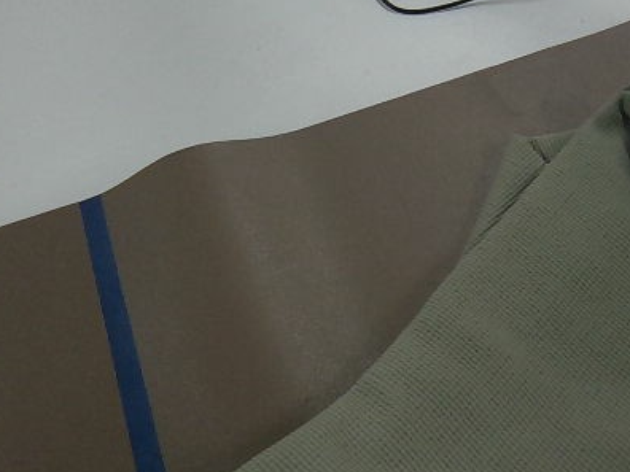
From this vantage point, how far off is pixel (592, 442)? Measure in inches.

roughly 10.2 inches

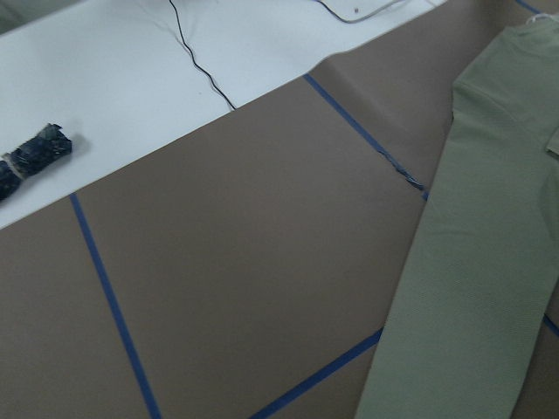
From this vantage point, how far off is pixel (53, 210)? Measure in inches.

roughly 22.4 inches

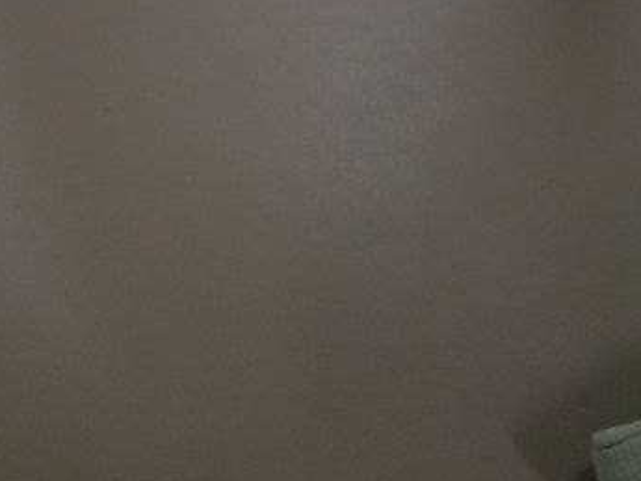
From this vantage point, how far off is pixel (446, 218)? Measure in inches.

roughly 11.2 inches

